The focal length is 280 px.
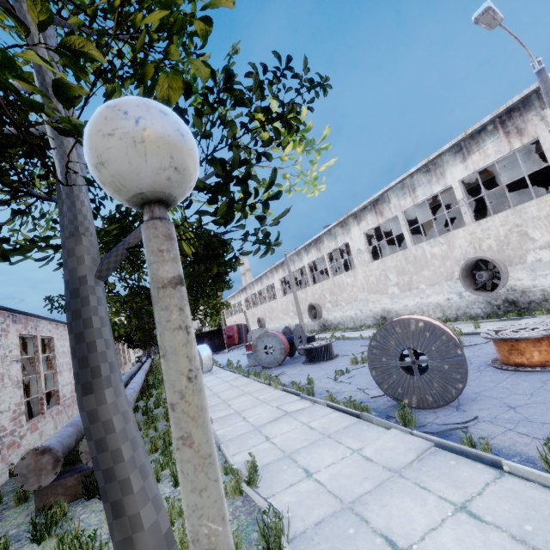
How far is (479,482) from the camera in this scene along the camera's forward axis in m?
3.73

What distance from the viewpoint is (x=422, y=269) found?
18.6 metres

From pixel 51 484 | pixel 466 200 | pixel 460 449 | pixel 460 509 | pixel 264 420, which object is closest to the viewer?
pixel 460 509

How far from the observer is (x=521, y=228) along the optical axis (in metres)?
13.5

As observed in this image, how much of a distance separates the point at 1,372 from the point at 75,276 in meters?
9.68

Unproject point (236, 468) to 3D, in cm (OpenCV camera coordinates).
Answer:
(-67, 340, 483)

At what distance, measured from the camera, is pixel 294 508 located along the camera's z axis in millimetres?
4055

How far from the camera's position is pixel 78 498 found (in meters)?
5.80

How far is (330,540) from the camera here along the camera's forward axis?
11.0ft

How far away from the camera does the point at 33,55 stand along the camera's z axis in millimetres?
1104

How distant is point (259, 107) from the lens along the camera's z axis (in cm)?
287

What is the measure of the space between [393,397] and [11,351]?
12.0 metres

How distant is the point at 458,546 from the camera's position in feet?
9.54

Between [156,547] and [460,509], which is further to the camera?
[460,509]

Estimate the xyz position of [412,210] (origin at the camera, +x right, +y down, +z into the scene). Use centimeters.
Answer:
(1096, -509, 2184)

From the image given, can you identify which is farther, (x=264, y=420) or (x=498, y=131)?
(x=498, y=131)

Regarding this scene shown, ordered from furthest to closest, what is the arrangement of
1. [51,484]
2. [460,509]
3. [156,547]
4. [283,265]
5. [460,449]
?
[283,265] > [51,484] > [460,449] > [460,509] > [156,547]

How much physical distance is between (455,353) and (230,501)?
5.25 meters

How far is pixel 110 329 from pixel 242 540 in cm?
349

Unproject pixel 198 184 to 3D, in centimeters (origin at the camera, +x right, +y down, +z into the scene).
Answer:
(-67, -80, 243)

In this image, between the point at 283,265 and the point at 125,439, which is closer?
the point at 125,439

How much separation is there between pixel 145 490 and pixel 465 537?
3.42 meters

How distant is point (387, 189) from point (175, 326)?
71.4 feet
